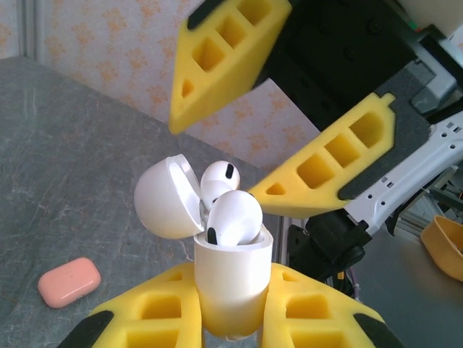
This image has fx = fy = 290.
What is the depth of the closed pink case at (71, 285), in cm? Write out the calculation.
Real size ≈ 4.3 cm
Edge pixels: (61, 265), (77, 298)
Apparent size = √((77 − 61)² + (298 − 265)²) = 37 px
Depth = focal length × real size ÷ apparent size = 290 × 4.3 ÷ 37 = 33.7 cm
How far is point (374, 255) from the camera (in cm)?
61.4
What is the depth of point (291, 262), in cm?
48.7
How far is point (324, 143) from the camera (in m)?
0.099
